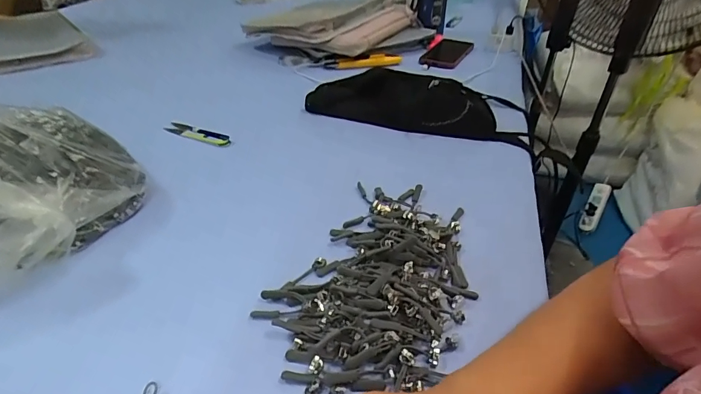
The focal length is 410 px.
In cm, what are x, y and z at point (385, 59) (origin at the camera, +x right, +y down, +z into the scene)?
(7.1, -27.5, 82.9)

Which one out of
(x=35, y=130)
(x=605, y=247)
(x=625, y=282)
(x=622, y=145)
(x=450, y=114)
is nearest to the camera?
(x=625, y=282)

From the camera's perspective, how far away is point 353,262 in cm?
40.6

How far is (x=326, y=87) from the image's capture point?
62.8 centimetres

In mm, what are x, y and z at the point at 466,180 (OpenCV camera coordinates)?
(161, -23, 572)

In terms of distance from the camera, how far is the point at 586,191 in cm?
160.4

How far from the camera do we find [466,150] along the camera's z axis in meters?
0.59

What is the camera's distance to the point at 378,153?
62.2 cm

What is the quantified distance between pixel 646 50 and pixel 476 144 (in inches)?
19.20

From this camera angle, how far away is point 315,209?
69.1 centimetres

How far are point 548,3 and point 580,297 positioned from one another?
1.85 meters

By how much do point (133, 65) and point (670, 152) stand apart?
1584 millimetres

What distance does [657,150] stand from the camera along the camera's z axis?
1437 millimetres

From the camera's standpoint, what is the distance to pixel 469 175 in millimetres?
573

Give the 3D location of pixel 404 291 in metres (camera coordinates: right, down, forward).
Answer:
(0.047, 0.082, 0.356)

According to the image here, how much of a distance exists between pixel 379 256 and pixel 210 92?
22.10 inches

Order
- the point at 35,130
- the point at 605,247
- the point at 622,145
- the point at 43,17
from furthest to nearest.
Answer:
1. the point at 622,145
2. the point at 605,247
3. the point at 43,17
4. the point at 35,130

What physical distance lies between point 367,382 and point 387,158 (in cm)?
37.1

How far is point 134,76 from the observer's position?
2.700ft

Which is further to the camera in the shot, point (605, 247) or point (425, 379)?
point (605, 247)

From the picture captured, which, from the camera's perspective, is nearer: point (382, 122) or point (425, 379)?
point (425, 379)

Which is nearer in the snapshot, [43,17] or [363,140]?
[363,140]

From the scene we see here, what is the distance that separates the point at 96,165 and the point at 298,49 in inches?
20.31
